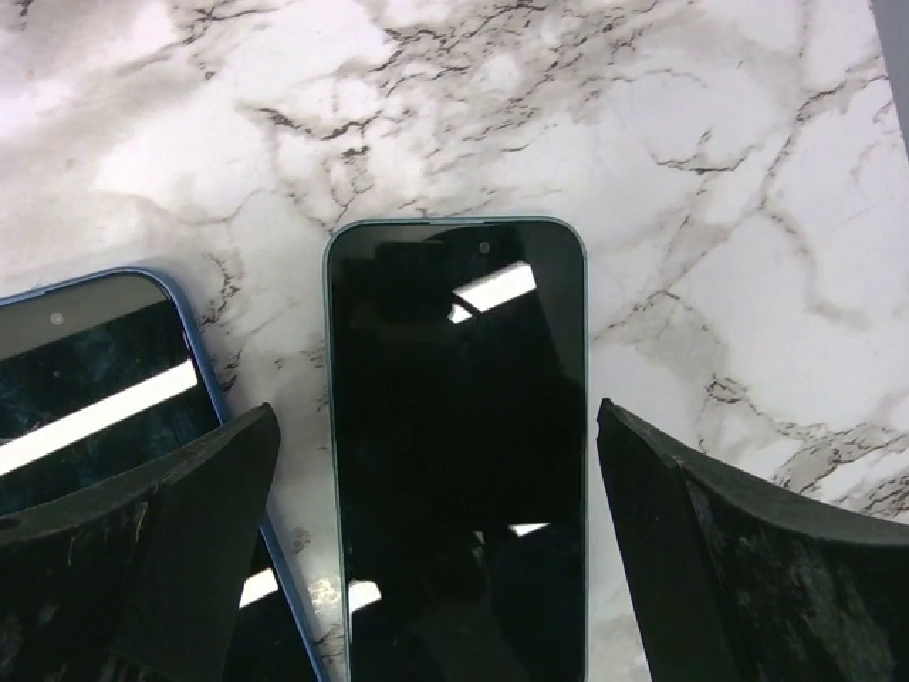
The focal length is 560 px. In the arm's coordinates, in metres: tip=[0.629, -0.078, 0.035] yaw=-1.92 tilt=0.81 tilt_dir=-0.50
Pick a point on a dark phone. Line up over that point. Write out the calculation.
Dark phone: pixel (455, 428)
Spot straight below the gripper: (433, 413)
Gap right in the image ≈ 0.007 m
Gap up in the image ≈ -0.004 m
Image right, in the arm's axes = (cos(yaw), sin(yaw)) = (cos(-1.92), sin(-1.92)) = (-0.342, -0.940)
Image up, in the arm's axes = (-sin(yaw), cos(yaw)) = (0.940, -0.342)
Move = gap right · image right + gap up · image up = 0.007 · (-0.342, -0.940) + (-0.004) · (0.940, -0.342) = (-0.006, -0.005) m
New position = tip + move = (0.629, -0.078) + (-0.006, -0.005) = (0.623, -0.083) m
Distance to move = √((-0.006)² + (-0.005)²) = 0.008 m
Lined up before the move (within 0.02 m)? 0.008 < 0.02, so yes
